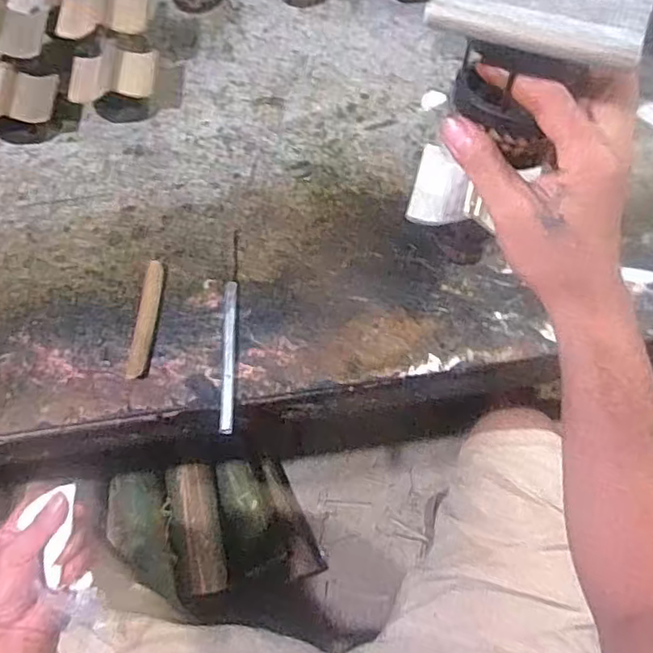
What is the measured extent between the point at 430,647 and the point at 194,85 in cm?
73.1

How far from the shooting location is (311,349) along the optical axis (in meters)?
0.66

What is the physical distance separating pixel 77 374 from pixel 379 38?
23.48 inches

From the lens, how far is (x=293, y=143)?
790 mm

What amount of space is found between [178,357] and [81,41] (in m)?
0.42

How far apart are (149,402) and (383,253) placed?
0.996 ft

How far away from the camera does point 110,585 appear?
1.835 ft

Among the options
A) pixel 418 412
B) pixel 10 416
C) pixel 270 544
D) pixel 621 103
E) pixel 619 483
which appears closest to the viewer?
pixel 621 103

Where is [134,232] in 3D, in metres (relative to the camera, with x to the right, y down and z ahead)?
(-0.227, -0.111, 0.732)

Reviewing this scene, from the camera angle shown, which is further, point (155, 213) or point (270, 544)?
point (270, 544)

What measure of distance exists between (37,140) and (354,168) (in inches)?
15.77

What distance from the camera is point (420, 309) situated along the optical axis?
0.68 meters

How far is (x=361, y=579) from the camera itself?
41.87 inches

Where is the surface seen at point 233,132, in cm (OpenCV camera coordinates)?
(-12.0, -25.0, 79.8)

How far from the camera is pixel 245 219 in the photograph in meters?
0.74

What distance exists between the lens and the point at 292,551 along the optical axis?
1003 mm

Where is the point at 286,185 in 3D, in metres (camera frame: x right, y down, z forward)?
(-0.049, -0.174, 0.763)

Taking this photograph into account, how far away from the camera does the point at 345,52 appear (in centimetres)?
85.1

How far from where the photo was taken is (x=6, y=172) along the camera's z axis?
763 mm

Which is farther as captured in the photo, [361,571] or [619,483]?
[361,571]

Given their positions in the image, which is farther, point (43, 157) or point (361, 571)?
point (361, 571)

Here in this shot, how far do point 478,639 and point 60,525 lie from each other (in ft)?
1.26

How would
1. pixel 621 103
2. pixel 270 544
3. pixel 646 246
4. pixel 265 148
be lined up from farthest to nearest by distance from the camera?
pixel 270 544
pixel 265 148
pixel 646 246
pixel 621 103
